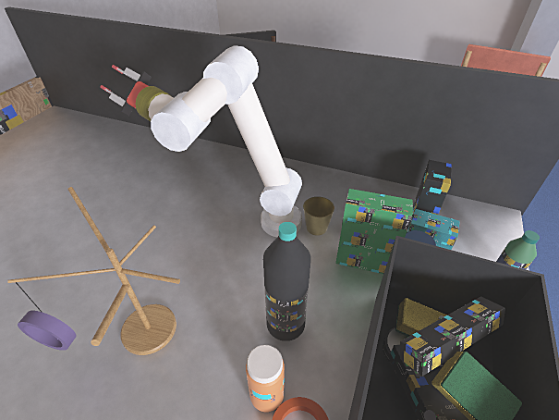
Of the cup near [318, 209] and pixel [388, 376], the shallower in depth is pixel [388, 376].
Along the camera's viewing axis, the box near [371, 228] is 82 cm out.
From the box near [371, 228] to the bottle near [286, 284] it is 28 cm.
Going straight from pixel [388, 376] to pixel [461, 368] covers 20 cm.
